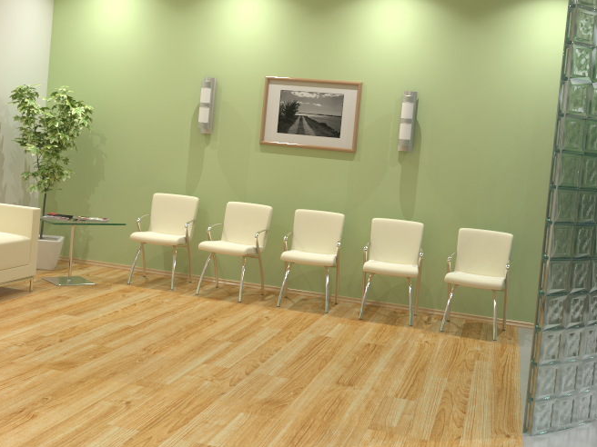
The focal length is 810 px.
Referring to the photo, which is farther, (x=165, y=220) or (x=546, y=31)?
(x=165, y=220)

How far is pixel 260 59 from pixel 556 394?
471 cm

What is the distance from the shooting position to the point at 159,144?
8481 millimetres

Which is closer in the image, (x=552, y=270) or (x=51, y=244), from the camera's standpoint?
(x=552, y=270)

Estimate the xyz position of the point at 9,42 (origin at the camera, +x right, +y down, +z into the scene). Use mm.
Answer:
(-2933, -1841, 8018)

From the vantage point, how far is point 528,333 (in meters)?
7.40

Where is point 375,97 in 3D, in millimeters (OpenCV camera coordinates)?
(751, -1234, 7868)

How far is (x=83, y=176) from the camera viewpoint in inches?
344

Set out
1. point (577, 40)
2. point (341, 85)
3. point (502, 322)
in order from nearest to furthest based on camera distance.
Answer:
point (577, 40), point (502, 322), point (341, 85)

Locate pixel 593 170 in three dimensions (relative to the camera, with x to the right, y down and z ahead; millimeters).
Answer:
(1689, -307, 4667)

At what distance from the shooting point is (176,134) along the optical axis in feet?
27.6

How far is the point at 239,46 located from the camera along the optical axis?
819 centimetres

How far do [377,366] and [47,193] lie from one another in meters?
4.74

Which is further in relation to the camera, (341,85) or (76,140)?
(76,140)

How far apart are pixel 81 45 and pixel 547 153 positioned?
4.97 m

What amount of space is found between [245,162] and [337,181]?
0.98 meters

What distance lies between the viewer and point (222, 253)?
297 inches

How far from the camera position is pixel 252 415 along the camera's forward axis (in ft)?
14.7

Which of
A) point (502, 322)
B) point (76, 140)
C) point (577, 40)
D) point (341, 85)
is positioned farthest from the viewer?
point (76, 140)

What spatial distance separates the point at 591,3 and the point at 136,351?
3.61 metres

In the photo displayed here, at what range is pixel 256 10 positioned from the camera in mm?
8109

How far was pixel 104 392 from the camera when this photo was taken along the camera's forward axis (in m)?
4.61

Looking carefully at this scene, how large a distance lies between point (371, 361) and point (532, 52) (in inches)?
135
